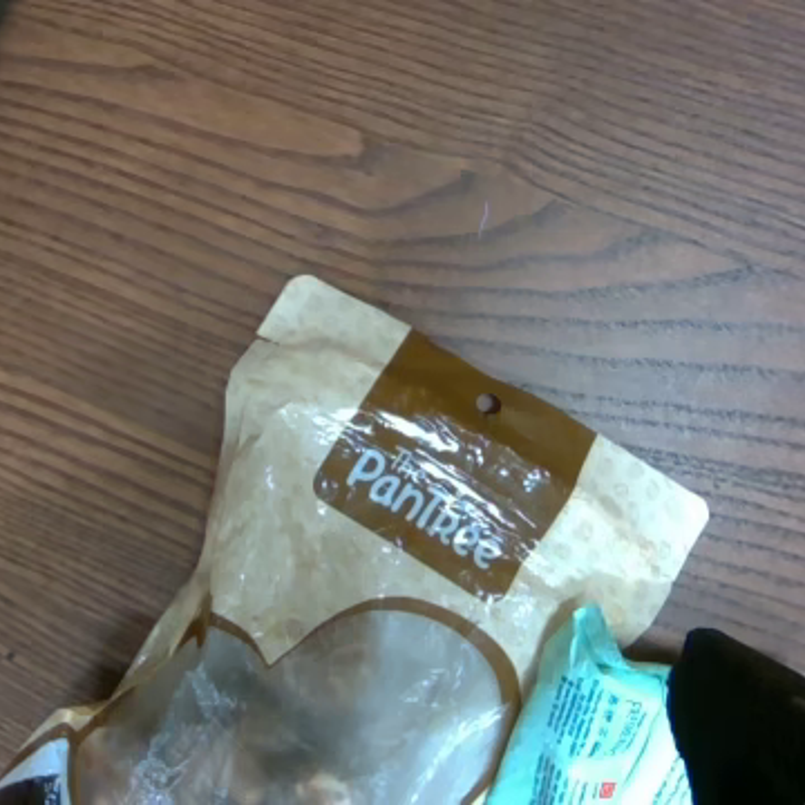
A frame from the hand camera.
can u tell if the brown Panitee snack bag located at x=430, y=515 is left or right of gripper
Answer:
Right.
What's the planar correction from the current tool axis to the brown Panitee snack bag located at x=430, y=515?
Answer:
3.5 centimetres right / 5.7 centimetres down.
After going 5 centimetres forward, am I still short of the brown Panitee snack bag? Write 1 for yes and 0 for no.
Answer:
1
